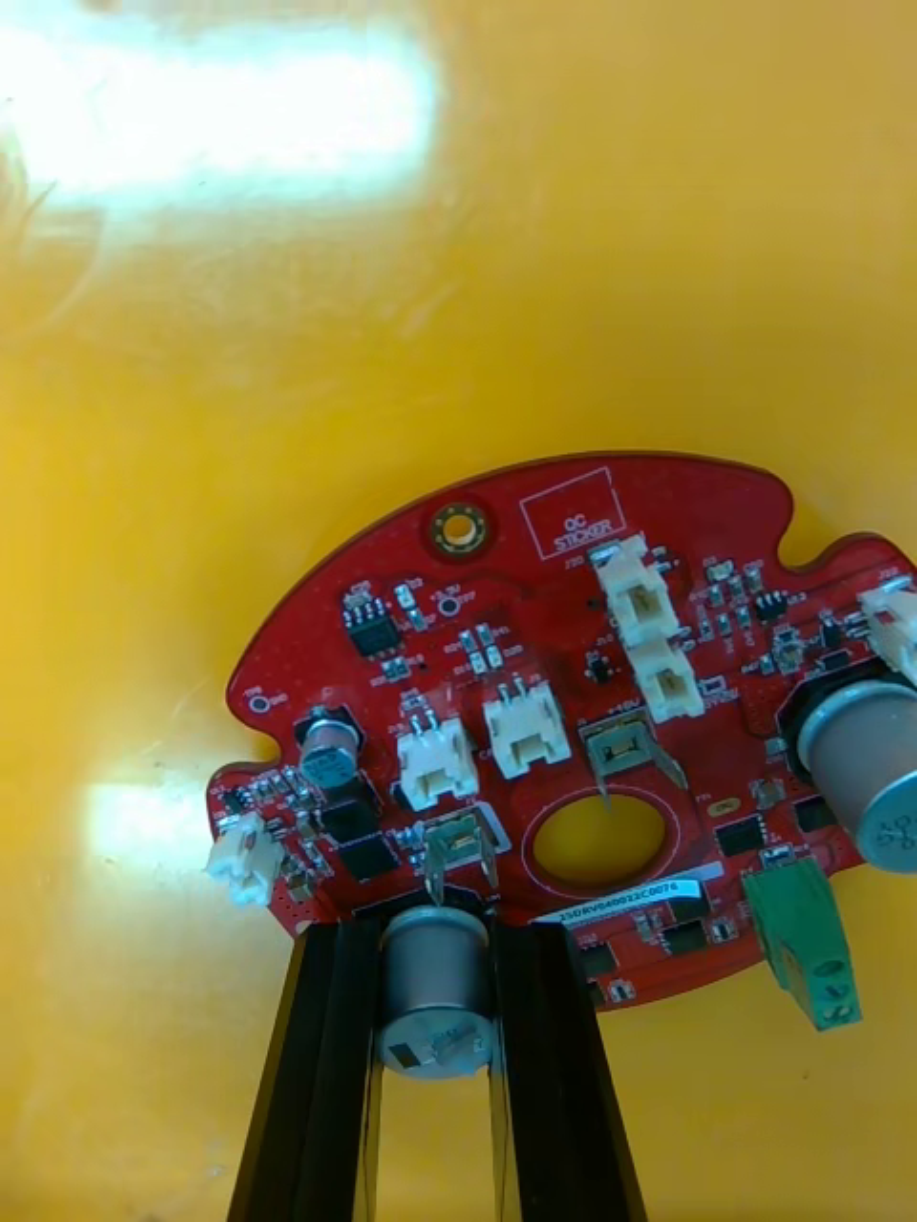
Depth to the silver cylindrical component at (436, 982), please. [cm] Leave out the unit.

9.0

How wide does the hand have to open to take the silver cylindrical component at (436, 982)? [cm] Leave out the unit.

1.4

